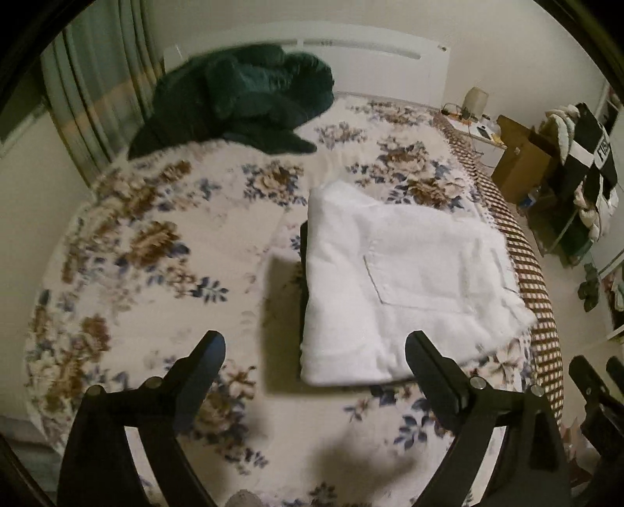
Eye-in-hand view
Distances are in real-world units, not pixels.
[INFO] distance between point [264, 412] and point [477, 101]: 182.5 cm.
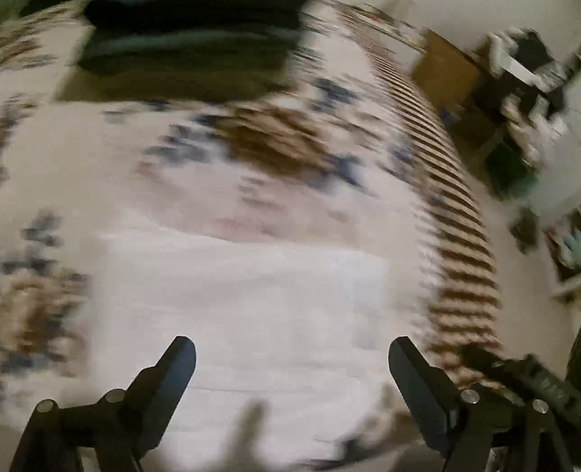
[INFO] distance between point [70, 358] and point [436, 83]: 191.3 cm.
